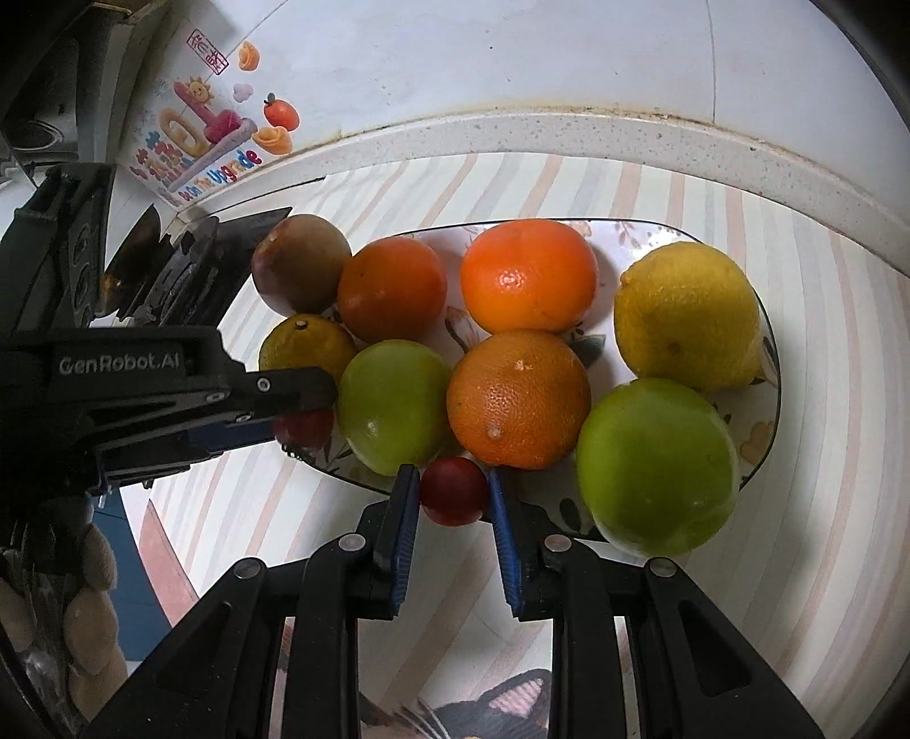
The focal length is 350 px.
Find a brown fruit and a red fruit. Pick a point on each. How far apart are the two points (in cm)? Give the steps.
Brown fruit: pixel (298, 262), depth ~ 17.4 cm
Red fruit: pixel (453, 483), depth ~ 11.9 cm
Offset across the image ~ 13.4 cm
Depth offset = 17.4 - 11.9 = 5.5 cm
Straight-line distance = sqrt(offset across the image**2 + depth offset**2) = sqrt(13.4**2 + 5.5**2) = 14.5 cm
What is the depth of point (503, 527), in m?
0.09
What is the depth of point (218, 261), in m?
0.40
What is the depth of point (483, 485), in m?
0.12
